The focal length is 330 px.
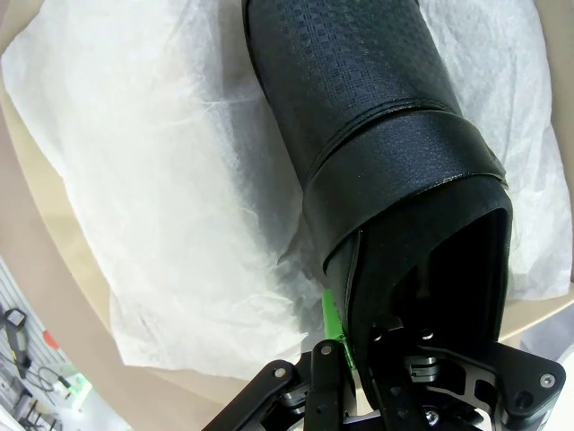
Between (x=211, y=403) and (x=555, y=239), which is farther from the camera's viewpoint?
(x=211, y=403)

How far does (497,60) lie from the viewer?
0.440 ft

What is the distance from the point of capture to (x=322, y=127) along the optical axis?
0.097 metres

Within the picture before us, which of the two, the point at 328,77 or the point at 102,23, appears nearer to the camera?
the point at 328,77

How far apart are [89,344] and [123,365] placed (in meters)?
0.054

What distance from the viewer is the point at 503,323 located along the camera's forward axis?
7.49 inches

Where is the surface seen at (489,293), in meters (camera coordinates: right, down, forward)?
(0.074, 0.027, 0.103)

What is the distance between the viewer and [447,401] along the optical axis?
88 mm

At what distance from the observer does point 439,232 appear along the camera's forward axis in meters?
0.077

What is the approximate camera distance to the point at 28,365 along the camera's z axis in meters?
0.567

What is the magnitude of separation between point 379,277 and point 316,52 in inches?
2.85

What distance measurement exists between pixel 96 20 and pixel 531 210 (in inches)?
11.44

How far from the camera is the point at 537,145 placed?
6.06 inches

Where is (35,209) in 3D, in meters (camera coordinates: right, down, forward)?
(-0.275, -0.012, 0.278)

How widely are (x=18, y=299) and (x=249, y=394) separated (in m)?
0.691

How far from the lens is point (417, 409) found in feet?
0.225

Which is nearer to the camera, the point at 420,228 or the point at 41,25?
the point at 420,228
